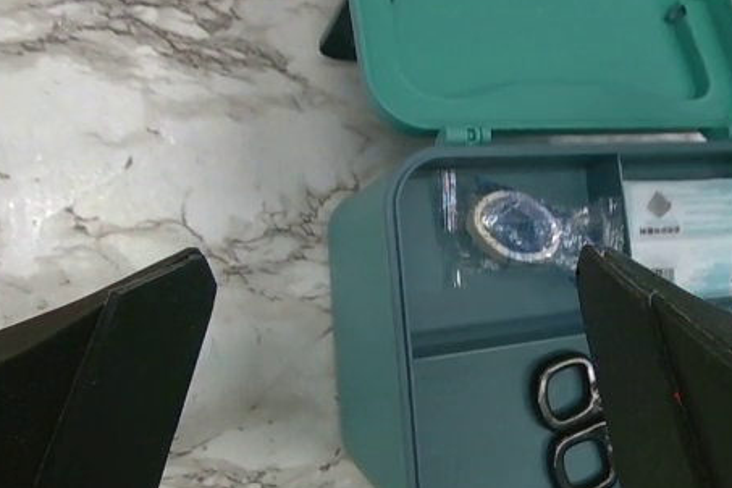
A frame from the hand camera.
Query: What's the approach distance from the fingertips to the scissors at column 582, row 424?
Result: 0.012 m
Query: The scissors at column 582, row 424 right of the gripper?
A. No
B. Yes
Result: B
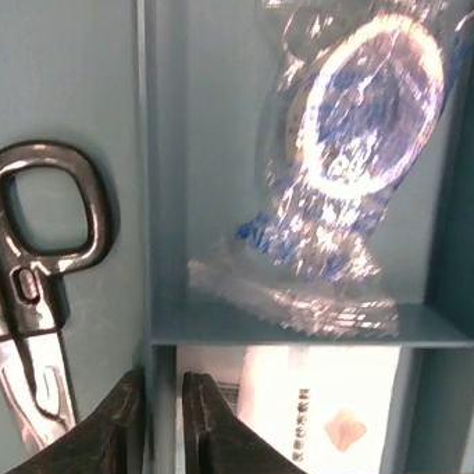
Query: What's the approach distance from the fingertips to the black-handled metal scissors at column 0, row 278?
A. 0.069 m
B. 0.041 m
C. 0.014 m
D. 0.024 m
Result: D
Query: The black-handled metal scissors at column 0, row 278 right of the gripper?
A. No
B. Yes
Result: A
